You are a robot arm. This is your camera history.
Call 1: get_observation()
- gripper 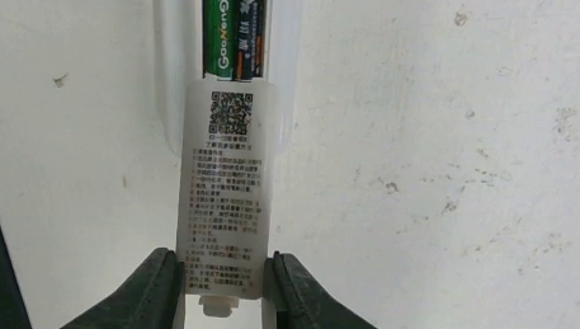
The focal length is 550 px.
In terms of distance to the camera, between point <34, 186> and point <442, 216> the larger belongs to point <442, 216>.
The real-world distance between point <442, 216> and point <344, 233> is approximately 48 mm.
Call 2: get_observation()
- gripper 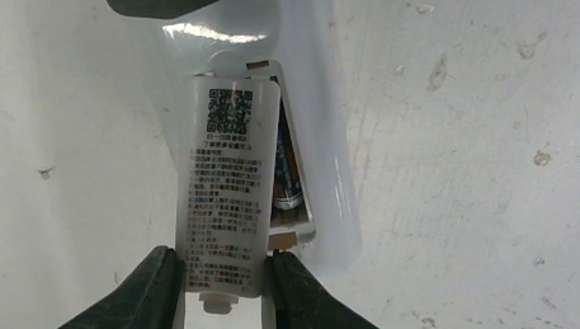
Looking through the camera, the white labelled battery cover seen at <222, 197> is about 138 mm away.
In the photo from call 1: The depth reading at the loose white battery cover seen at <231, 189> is 139 mm.
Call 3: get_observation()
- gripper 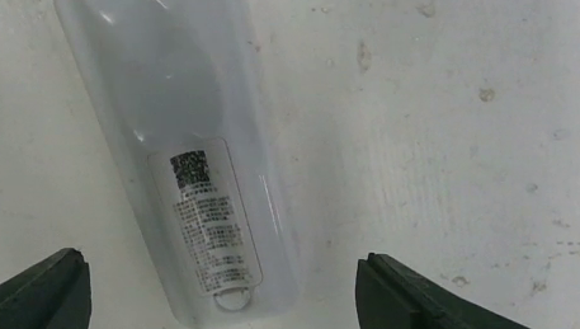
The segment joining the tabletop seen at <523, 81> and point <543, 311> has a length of 105 mm.
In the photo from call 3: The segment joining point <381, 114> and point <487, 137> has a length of 39 mm.
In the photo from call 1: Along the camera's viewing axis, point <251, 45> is 192 mm out.
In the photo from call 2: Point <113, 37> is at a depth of 151 mm.
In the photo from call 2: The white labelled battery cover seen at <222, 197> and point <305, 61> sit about 46 mm from each other.
